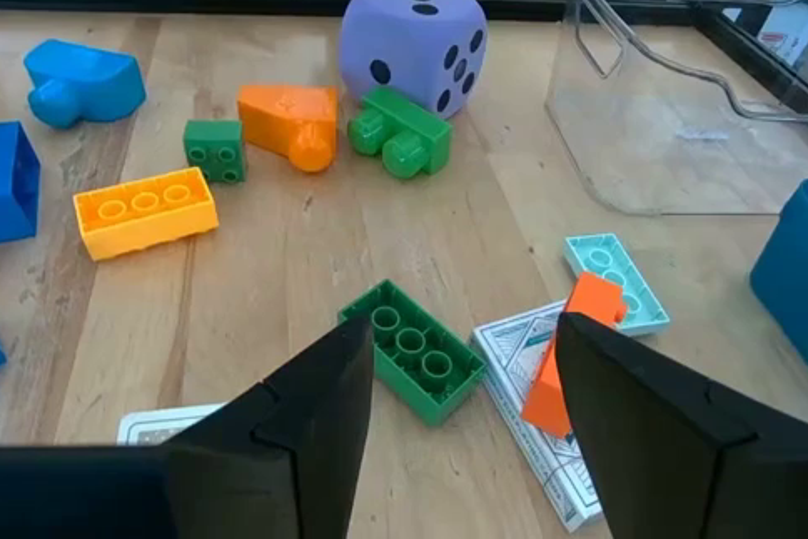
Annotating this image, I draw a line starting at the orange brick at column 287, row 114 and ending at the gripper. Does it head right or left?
right
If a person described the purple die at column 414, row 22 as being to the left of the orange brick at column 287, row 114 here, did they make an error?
yes
